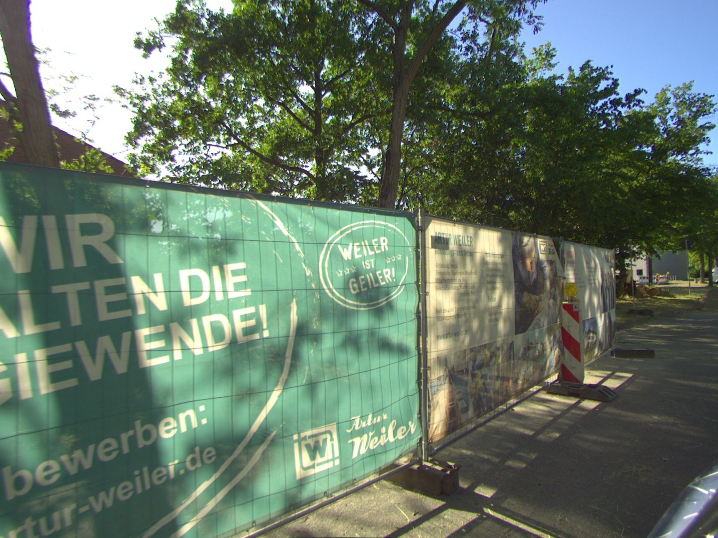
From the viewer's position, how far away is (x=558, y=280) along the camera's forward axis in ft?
19.0

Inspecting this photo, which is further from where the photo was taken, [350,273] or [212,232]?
[350,273]

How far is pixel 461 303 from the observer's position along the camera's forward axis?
3850mm

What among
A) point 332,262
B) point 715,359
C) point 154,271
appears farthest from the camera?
point 715,359

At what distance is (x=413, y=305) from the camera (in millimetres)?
3333

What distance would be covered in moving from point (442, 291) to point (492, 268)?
951mm

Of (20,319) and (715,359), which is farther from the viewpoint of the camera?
(715,359)

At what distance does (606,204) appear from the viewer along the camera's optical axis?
1641 cm

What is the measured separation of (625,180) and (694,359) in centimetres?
1504

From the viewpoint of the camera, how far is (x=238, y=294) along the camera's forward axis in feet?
7.79

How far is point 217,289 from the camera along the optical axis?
2.30 m

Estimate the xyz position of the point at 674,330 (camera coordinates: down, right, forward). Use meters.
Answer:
(1.53, 8.23, 11.92)

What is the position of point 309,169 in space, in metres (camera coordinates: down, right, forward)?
(-3.04, -1.57, 14.04)

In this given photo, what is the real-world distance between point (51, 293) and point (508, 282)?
3940 millimetres

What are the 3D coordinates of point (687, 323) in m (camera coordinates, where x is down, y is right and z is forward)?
(1.54, 9.69, 13.51)

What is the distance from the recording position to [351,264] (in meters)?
2.94

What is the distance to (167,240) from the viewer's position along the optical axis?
215 cm

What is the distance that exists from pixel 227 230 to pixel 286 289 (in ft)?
1.55

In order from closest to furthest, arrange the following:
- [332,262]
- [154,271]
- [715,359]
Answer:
[154,271], [332,262], [715,359]

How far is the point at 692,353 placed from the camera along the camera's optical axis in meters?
8.57

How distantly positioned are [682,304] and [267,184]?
58.5ft

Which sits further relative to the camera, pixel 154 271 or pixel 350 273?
pixel 350 273

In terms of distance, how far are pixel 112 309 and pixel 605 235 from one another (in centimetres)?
1936
